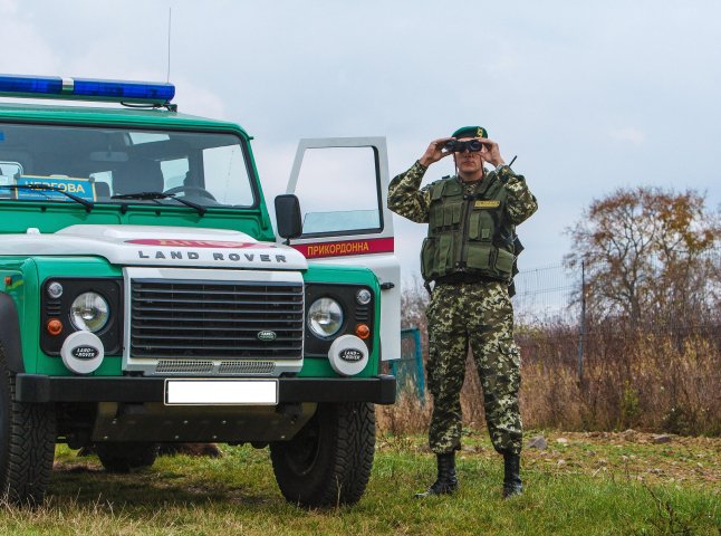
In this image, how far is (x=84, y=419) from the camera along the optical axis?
10142 mm

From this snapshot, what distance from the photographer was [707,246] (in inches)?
3001

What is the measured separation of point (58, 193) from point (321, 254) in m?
2.49

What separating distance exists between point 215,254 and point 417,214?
2222 millimetres

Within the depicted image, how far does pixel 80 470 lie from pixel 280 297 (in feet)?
16.6

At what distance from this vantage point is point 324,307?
10.3 meters

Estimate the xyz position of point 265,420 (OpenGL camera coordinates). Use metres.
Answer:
(-0.48, -0.77, -10.30)

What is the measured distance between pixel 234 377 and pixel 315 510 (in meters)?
1.22

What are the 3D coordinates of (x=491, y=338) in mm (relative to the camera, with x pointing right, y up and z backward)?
(727, -393, -11265)

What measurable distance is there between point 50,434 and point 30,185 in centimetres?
207

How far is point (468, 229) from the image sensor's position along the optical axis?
37.4 feet

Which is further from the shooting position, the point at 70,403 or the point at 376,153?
the point at 376,153

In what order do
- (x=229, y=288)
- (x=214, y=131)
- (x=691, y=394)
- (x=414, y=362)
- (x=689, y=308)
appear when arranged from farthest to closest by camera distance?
(x=414, y=362), (x=689, y=308), (x=691, y=394), (x=214, y=131), (x=229, y=288)

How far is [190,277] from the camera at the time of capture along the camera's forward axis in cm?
975

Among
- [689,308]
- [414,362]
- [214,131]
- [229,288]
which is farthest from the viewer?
[414,362]

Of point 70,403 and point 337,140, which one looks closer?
point 70,403

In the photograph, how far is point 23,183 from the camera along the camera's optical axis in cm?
1142

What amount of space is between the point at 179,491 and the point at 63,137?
2.34 metres

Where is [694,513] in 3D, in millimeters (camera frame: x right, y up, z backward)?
(1606, -1177, -9765)

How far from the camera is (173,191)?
39.2 ft

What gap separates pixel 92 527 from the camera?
360 inches

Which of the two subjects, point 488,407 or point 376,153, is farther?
point 376,153

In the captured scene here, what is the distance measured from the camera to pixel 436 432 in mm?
11668
